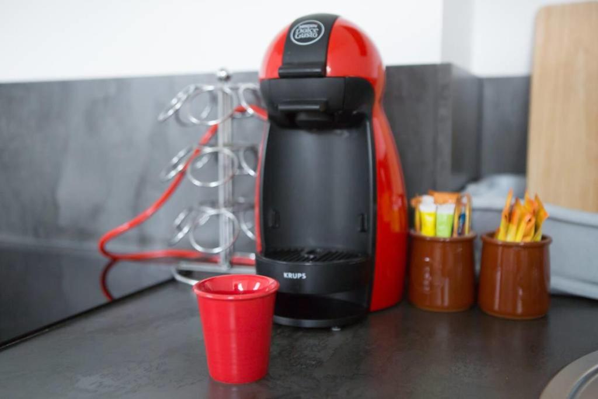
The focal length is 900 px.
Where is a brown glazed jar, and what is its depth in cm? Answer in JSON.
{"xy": [515, 278], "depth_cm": 83.5}
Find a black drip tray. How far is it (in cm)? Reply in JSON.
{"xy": [310, 255], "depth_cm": 84.2}
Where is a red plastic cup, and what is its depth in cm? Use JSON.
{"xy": [237, 325], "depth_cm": 69.9}
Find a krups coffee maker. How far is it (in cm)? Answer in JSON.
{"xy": [329, 176], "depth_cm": 87.2}
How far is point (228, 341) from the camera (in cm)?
70.2
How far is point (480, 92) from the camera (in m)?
1.097
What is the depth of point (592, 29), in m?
1.017
